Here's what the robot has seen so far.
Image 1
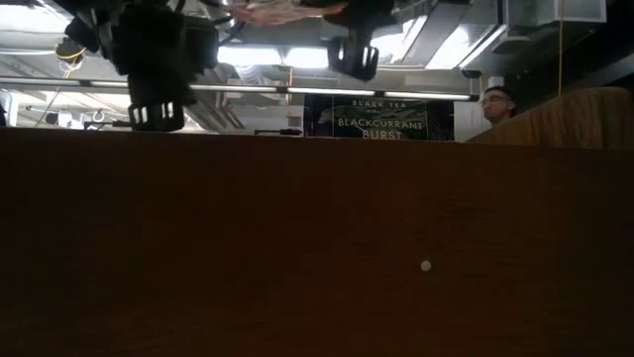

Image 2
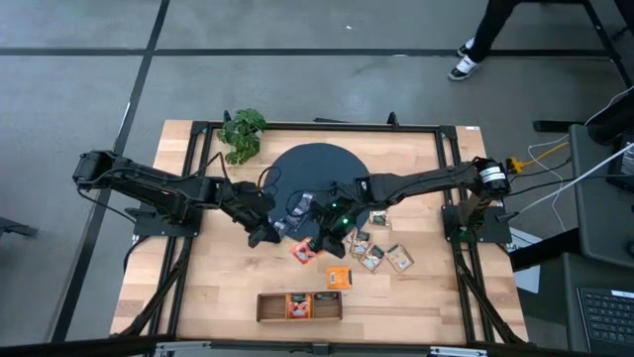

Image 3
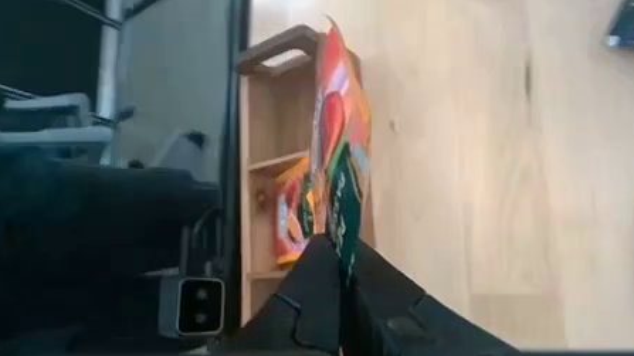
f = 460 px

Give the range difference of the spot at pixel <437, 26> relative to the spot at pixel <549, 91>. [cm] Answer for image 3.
Around 4.9 centimetres deeper.
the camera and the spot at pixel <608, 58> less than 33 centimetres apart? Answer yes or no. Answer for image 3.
yes
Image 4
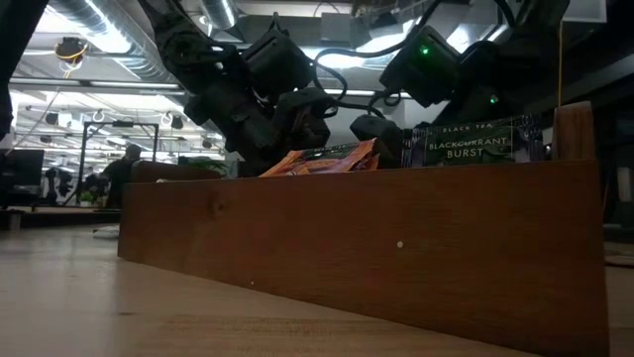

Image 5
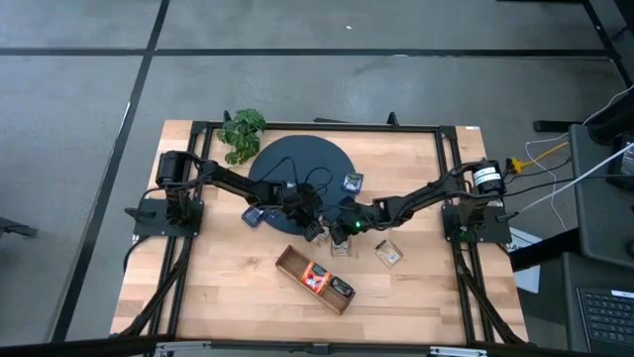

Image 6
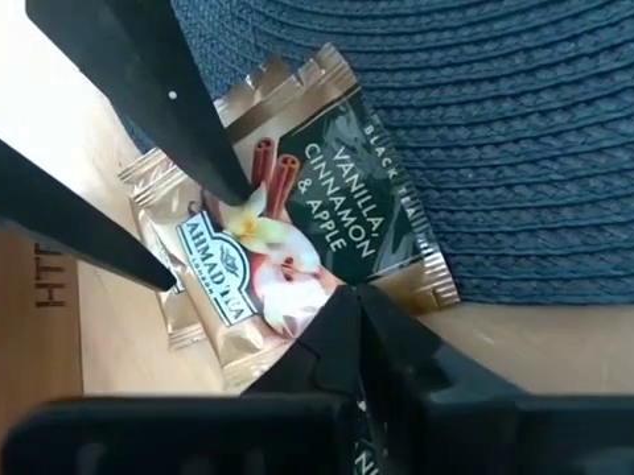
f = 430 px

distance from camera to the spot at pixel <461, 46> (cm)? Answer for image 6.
It's 8.8 centimetres away.
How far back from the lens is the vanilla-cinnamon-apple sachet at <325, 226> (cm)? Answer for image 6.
That's 9.8 centimetres.
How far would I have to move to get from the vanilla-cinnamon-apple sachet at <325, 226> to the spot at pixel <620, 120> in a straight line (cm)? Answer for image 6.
I'd say 5.9 centimetres.
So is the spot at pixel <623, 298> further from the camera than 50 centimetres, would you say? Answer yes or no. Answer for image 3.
no
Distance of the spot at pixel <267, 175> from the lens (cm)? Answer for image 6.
Estimated at 10.6 centimetres.
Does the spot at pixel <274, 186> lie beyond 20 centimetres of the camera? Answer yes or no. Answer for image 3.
yes
